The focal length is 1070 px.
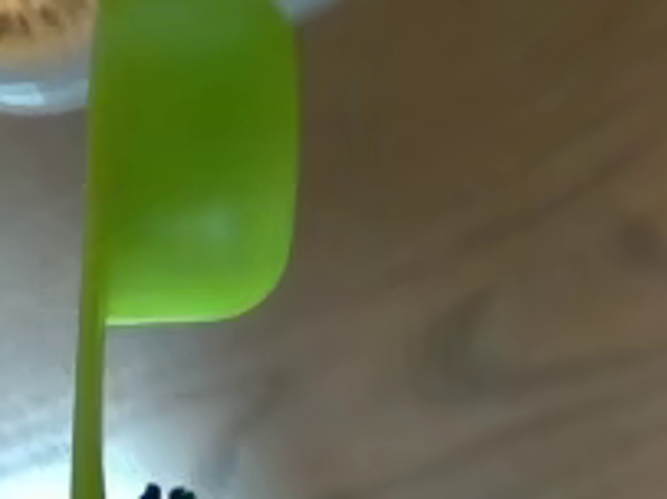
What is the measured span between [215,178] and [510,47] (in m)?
0.255

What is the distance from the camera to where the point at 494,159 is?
364 millimetres

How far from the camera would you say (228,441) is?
14.02 inches

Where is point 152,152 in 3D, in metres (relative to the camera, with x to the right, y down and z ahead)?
(-0.020, -0.011, 0.116)

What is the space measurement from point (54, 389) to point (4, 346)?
0.071 ft

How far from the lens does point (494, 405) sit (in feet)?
1.265

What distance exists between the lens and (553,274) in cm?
38.1

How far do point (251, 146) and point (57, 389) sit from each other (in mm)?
234

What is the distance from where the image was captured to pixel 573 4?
361mm

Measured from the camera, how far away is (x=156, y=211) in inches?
4.53

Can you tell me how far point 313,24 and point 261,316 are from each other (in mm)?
94

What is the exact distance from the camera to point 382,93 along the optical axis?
34.6cm

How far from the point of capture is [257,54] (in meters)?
0.122

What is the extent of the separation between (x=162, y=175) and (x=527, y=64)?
10.28 inches

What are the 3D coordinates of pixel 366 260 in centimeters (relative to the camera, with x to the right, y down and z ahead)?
(0.9, 0.4, 35.8)

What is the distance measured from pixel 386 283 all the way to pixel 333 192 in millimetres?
36

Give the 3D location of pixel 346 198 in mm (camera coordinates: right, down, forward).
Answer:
(2, -16, 350)

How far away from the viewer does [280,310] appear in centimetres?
35.2
